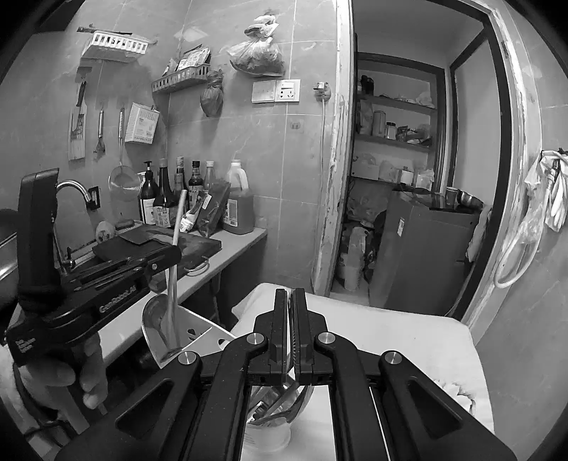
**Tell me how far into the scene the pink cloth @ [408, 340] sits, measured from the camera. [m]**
0.323 metres

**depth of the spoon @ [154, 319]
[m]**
0.193 metres

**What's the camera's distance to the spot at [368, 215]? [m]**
1.783 metres

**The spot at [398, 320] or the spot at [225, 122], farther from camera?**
The spot at [225, 122]

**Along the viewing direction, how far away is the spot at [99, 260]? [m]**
0.484 metres

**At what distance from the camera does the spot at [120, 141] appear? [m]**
0.595 metres

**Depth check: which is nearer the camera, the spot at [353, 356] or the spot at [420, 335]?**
The spot at [353, 356]

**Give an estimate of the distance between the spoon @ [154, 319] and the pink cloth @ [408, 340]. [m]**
0.402 metres

